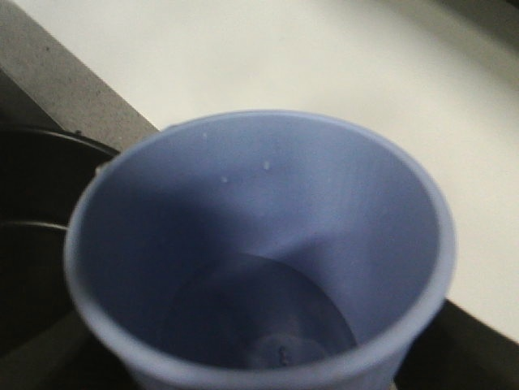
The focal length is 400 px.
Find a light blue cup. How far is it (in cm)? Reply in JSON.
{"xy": [268, 204], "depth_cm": 13.8}
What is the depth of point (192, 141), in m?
0.113
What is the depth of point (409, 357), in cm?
7.4
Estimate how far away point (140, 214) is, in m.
0.105
